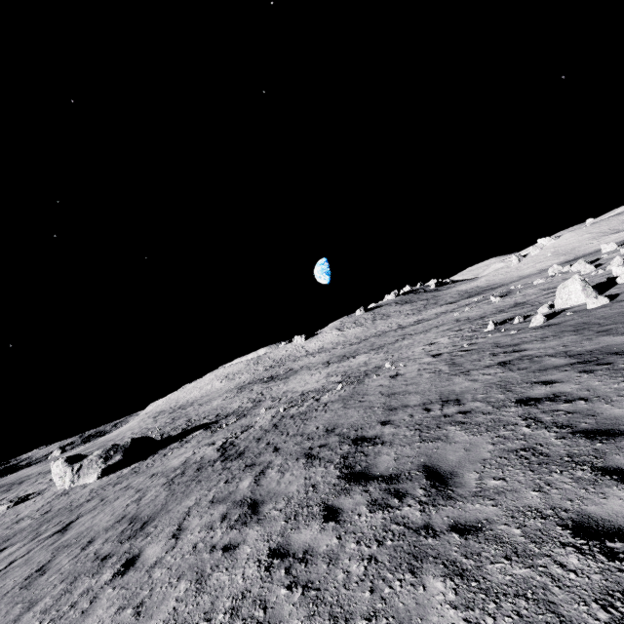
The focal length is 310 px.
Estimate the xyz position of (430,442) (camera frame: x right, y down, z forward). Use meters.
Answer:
(2.53, 2.78, 6.66)

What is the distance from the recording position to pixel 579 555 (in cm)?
296

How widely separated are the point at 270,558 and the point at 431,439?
3923 millimetres

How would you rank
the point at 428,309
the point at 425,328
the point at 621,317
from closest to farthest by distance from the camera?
the point at 621,317, the point at 425,328, the point at 428,309

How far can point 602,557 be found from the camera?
286 centimetres

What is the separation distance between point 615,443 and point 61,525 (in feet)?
58.6

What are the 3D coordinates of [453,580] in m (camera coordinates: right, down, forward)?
(1.46, 2.77, 3.22)

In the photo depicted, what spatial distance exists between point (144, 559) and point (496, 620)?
6817 mm

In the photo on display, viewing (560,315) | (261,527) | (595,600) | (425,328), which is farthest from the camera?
(425,328)

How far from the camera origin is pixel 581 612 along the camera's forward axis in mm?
2492

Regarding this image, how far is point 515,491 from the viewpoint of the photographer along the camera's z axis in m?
4.15

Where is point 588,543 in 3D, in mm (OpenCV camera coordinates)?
(2694, 2257, 3041)

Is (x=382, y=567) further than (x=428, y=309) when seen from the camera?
No

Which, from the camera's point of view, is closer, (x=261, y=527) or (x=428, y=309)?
(x=261, y=527)

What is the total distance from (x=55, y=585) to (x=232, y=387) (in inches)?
2466

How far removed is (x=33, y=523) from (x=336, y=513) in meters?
19.8

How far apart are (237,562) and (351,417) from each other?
6626 mm

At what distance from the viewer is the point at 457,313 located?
3578cm

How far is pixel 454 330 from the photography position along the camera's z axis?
24.6 m

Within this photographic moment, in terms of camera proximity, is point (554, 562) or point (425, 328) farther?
point (425, 328)

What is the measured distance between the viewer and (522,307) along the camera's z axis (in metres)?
21.8

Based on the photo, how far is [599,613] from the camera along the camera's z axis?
244 centimetres

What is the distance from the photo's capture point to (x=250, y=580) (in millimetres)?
4488
